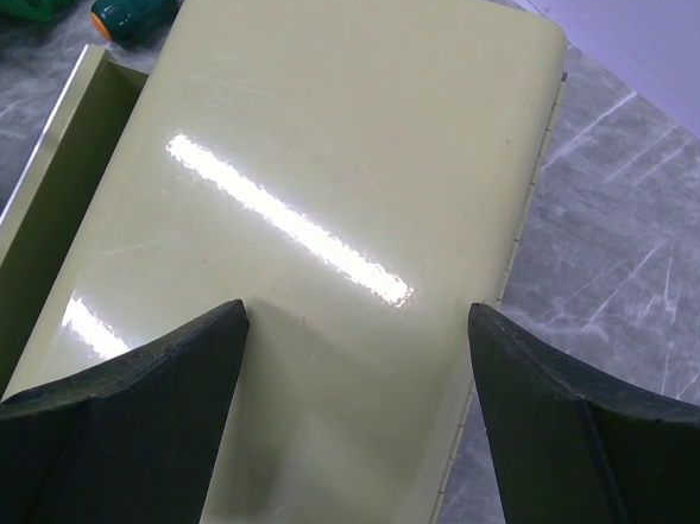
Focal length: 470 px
1. The spot at [226, 372] — depth? Reply in plain English.
The estimated depth of the spot at [226, 372] from the camera is 13.3 cm.
2. how far behind the spot at [544, 487], depth-wise, is the spot at [695, 222]? Reply in plain English.
The depth of the spot at [695, 222] exceeds that of the spot at [544, 487] by 29.2 cm.
3. Out of the spot at [222, 302] and the spot at [203, 435], which is closer in? Reply in plain English.
Between the spot at [222, 302] and the spot at [203, 435], the one more in the foreground is the spot at [203, 435].
